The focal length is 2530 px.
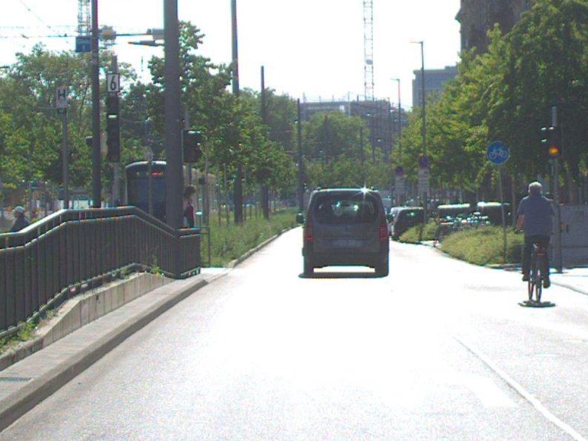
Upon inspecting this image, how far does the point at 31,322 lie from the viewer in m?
22.1

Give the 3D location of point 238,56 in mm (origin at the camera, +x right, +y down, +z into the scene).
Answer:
(-1441, -4258, 66064)

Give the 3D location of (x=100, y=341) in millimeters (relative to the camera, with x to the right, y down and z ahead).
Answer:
(-1875, 1165, 24600)

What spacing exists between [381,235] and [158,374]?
97.6 feet

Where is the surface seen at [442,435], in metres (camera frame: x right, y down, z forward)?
(0.96, 1.38, 16.31)

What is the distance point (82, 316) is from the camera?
25473mm

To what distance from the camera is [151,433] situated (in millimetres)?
16523

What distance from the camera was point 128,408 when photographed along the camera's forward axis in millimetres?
18522

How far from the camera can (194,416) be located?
18.0 metres

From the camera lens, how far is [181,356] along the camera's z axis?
79.7 ft

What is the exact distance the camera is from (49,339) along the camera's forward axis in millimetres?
22693

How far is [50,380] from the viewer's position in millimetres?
19240

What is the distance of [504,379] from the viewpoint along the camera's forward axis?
70.9 feet
